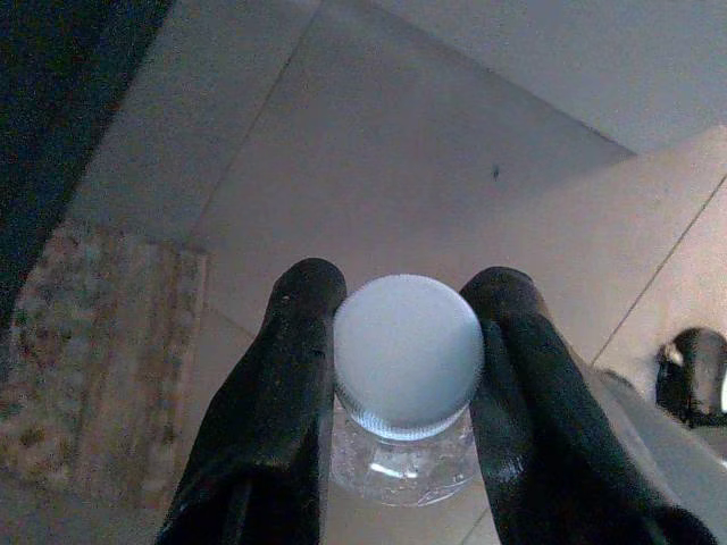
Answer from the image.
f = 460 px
Distance of the white cap located at (404, 353) from the lens?
a. 4 centimeters b. 8 centimeters c. 17 centimeters d. 35 centimeters
b
Depth comparison between pixel (669, 345) and pixel (550, 399): which is farther?
a. pixel (550, 399) b. pixel (669, 345)
b
How much farther into the scene does pixel (659, 198) lie than pixel (293, 411)?
a. 56 centimeters b. 82 centimeters c. 38 centimeters d. 122 centimeters
a
Would pixel (636, 334) be more than 30 centimeters from the camera in this shot?
a. No b. Yes
b
In this picture, how far from the camera is pixel (252, 193)?
a. 152 centimeters b. 33 centimeters c. 71 centimeters
c
Pixel (172, 284) closer than 90 centimeters to the lens?
a. Yes b. No
a
